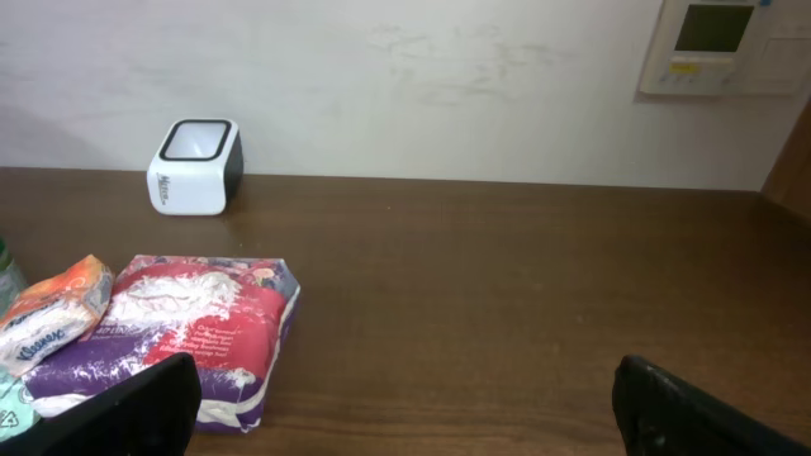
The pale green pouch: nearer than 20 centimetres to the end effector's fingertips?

No.

